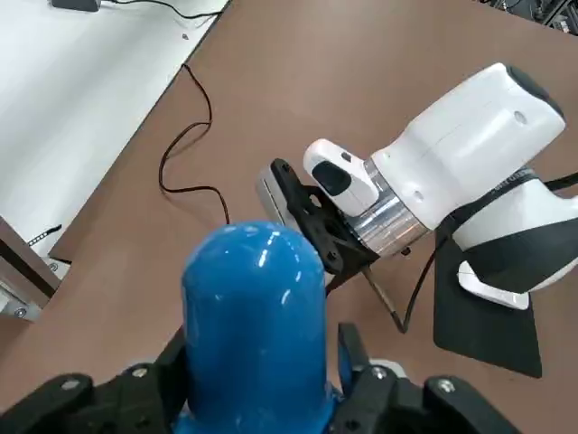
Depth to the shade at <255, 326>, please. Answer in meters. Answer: ~0.108 meters.
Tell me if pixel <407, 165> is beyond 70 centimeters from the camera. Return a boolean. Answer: False
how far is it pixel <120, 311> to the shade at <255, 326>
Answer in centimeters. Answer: ~38.0 centimeters.
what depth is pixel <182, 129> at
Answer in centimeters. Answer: ~59.4 centimeters.
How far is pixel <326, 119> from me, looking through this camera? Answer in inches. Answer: ~26.5 inches.
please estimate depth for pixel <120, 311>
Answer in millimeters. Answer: ~425 millimeters.
